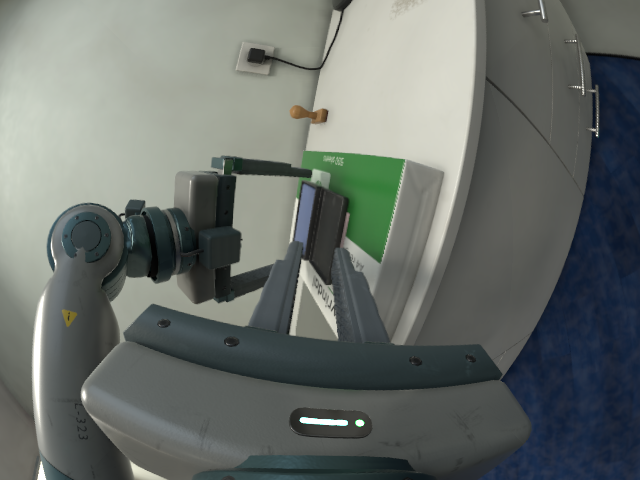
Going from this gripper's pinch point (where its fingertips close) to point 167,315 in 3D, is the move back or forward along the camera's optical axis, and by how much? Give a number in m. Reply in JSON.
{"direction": "back", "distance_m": 0.139}

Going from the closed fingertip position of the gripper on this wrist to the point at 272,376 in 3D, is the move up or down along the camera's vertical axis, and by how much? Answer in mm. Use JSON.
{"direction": "down", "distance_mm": 21}

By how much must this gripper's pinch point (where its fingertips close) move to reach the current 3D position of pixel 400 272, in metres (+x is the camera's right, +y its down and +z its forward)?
(0.079, 0.016, 0.016)

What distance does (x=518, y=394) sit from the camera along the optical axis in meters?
0.618

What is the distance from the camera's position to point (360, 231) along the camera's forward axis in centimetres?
24.5

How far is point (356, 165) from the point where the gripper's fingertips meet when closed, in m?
0.116

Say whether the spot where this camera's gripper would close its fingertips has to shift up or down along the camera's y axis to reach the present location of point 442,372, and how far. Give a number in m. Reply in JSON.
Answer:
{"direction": "down", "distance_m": 0.027}

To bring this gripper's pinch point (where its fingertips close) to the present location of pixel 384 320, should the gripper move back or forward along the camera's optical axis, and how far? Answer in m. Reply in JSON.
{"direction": "forward", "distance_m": 0.034}

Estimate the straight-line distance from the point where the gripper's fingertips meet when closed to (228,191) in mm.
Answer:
103

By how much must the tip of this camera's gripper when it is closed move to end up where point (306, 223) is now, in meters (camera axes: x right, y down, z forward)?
(-0.018, -0.039, 0.151)

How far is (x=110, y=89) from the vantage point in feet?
1.220

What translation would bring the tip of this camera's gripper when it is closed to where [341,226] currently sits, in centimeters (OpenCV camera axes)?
(2.6, -3.0, 6.7)

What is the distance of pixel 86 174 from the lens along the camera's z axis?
0.420m

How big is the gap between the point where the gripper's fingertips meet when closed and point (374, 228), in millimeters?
60

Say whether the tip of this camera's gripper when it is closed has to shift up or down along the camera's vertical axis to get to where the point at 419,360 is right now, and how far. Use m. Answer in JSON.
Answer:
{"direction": "down", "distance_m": 0.024}

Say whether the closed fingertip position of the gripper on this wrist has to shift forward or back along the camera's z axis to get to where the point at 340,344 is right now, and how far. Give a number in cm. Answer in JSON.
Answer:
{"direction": "back", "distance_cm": 13.3}

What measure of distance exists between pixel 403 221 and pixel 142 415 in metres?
0.210

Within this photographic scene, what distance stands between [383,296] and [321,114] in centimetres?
40.1

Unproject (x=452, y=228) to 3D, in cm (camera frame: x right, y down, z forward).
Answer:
(12.3, -1.1, 20.6)

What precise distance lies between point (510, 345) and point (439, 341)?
1.476 ft
